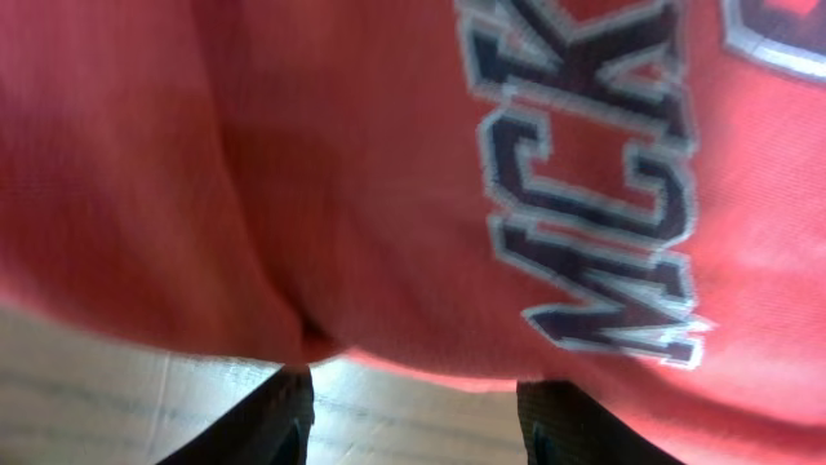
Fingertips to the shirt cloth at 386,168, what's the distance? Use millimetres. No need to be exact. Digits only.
49
